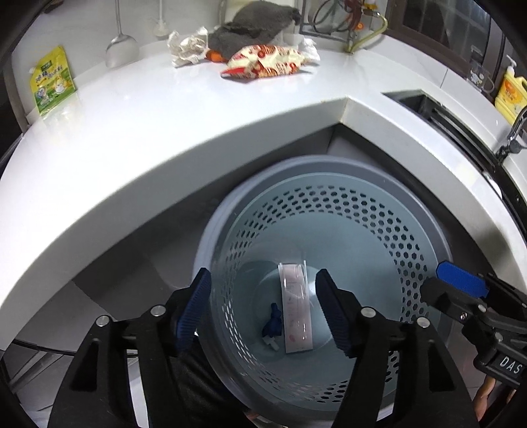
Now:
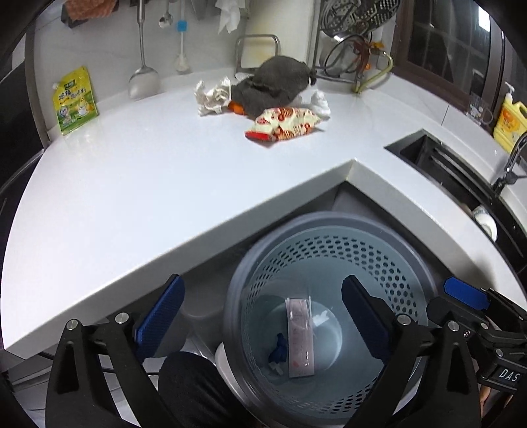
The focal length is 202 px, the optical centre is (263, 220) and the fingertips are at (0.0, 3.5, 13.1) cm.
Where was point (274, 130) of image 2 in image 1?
[253, 65]
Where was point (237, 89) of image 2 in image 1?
[215, 36]
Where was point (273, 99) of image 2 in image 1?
[253, 40]
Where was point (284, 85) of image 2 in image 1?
[264, 25]
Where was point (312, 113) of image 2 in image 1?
[297, 52]
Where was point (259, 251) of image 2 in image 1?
[235, 200]
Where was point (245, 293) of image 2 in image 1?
[221, 254]
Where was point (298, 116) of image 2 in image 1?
[281, 54]
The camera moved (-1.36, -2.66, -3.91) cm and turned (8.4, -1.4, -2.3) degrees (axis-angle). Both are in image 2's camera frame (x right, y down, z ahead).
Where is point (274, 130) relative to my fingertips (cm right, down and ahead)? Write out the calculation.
Same point in image 1: (253, 65)
Lens distortion: too large to triangulate
Estimated depth ~ 22.3 cm
Right of the camera ~ 1.3 cm
Down from the camera ~ -10.6 cm
Offset = (right, down, depth) - fingertips = (1.3, -10.6, 22.3) - (0.0, 3.5, 13.1) = (1.3, -14.1, 9.2) cm
Between the fingers? no
